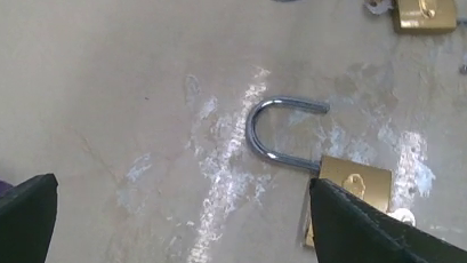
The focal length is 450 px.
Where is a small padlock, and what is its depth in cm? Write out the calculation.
Pixel: (426, 8)
Opposite edges: (395, 2), (455, 2)
Apparent size = 455 - 395 = 60 px
Physical size ≈ 4.7 cm
Distance = focal length × physical size / apparent size = 450 × 4.7 / 60 = 35.2 cm
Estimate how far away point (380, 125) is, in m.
0.342
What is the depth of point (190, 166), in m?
0.340
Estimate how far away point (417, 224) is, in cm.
31.4
